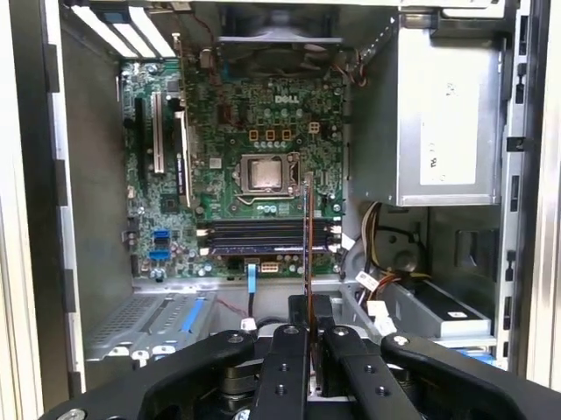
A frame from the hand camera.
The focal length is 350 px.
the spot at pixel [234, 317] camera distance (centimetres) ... 42.7
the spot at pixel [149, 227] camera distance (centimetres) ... 39.4
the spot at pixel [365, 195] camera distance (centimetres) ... 33.9
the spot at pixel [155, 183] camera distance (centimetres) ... 38.9
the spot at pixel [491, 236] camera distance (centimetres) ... 26.5
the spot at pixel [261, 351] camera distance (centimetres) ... 11.4
